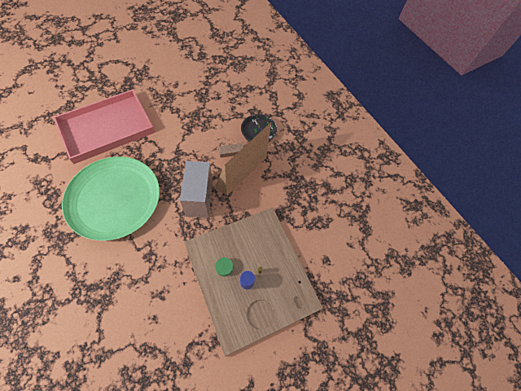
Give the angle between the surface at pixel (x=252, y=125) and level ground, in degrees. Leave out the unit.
1
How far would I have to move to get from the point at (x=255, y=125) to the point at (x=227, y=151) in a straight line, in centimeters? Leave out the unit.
10.5
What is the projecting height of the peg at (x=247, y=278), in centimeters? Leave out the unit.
3.7
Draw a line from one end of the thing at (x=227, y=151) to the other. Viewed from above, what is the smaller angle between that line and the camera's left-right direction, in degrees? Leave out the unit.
12
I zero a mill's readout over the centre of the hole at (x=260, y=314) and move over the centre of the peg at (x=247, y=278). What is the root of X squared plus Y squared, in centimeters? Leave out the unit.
6.1
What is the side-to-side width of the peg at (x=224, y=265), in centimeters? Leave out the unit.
3.3
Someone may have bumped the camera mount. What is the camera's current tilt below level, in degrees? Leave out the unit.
63
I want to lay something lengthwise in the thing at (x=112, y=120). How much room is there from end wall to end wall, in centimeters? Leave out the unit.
17.8
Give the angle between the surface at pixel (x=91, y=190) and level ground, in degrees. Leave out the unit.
0
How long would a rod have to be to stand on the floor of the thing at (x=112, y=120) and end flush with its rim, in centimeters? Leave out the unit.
1.8
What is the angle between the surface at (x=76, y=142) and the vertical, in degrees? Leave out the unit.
90
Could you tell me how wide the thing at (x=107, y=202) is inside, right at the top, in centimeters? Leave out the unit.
18.6
